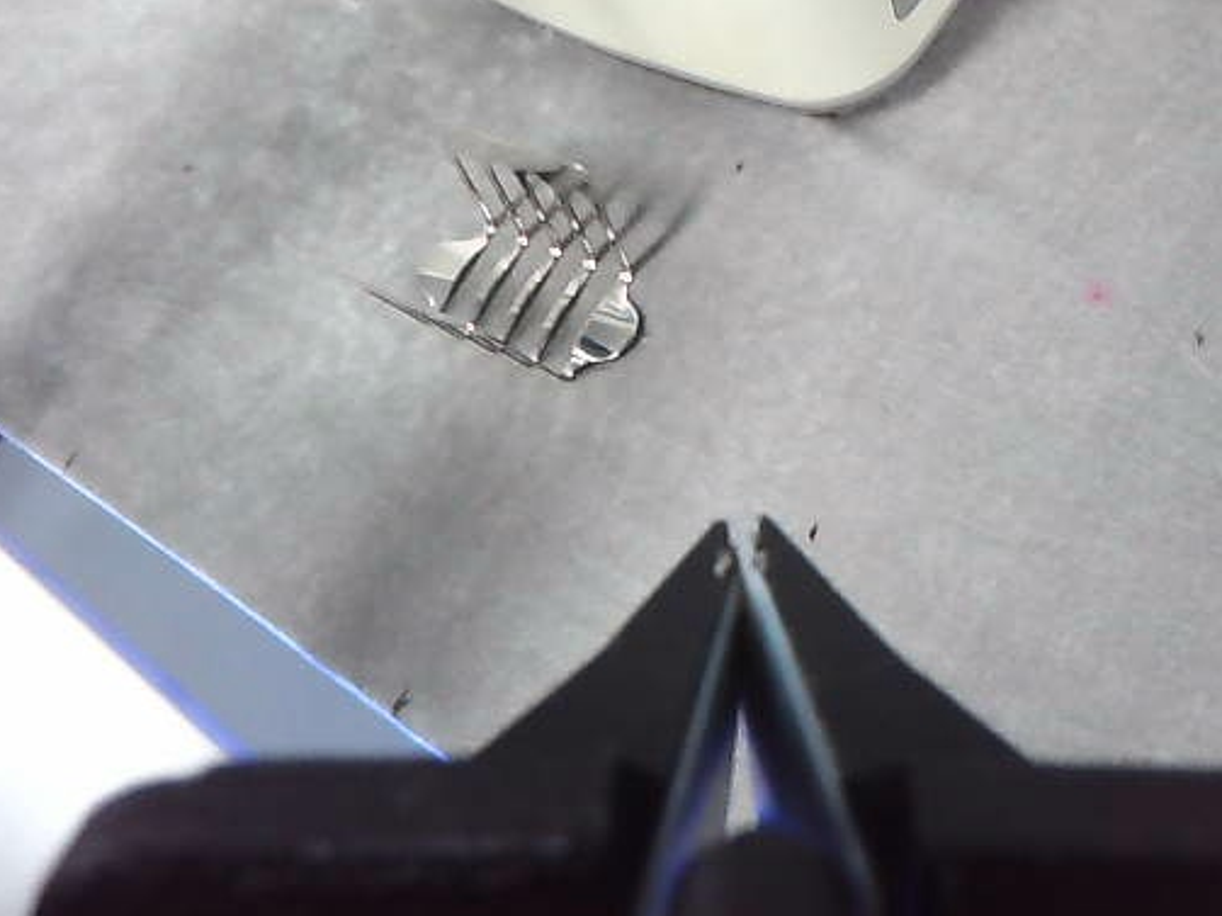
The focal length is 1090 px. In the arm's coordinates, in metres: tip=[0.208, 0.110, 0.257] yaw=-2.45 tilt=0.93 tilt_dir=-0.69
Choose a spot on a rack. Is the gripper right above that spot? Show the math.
Rack: pixel (533, 268)
Spot straight below the gripper: (931, 845)
Offset right in the picture ~ -0.151 m
Offset up in the picture ~ 0.225 m
Picture right, in the arm's axes = (cos(yaw), sin(yaw)) = (cos(-2.45), sin(-2.45)) = (-0.770, -0.638)
Picture up, in the arm's axes = (-sin(yaw), cos(yaw)) = (0.638, -0.770)
Move = offset right * picture right + offset up * picture up = -0.151 * (-0.770, -0.638) + 0.225 * (0.638, -0.770) = (0.260, -0.077) m
Target = tip + move = (0.208, 0.110) + (0.260, -0.077) = (0.468, 0.033) m
Length of the move = sqrt(0.260**2 + (-0.077)**2) = 0.271 m
Lined up (within 0.02 m)? 0.271 >= 0.02, so no
